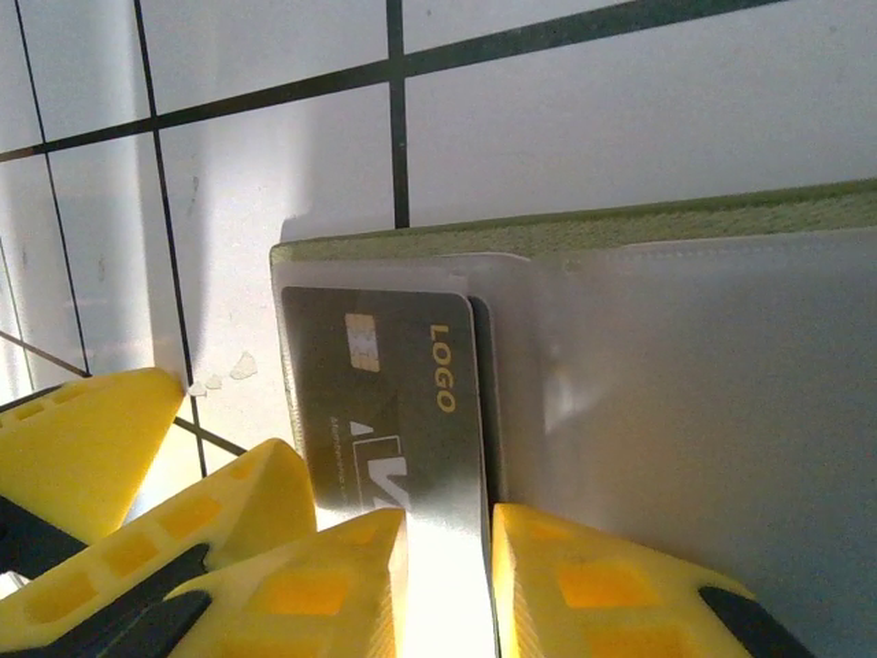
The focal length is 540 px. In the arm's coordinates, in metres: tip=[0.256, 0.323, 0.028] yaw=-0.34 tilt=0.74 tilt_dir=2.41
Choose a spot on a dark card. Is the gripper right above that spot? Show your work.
Dark card: pixel (391, 398)
Going straight down, the gripper lands at: (474, 517)
Error right in the picture ≈ -0.018 m
Error up in the picture ≈ 0.020 m
Picture right, in the arm's axes = (cos(yaw), sin(yaw)) = (cos(-0.34), sin(-0.34)) = (0.943, -0.333)
Picture up, in the arm's axes = (-sin(yaw), cos(yaw)) = (0.333, 0.943)
Move = error right · picture right + error up · picture up = -0.018 · (0.943, -0.333) + 0.020 · (0.333, 0.943) = (-0.010, 0.025) m
New position = tip + move = (0.256, 0.323) + (-0.010, 0.025) = (0.246, 0.348) m
Distance to move = √((-0.010)² + 0.025²) = 0.027 m
Lined up (within 0.02 m)? 0.027 ≥ 0.02, so no
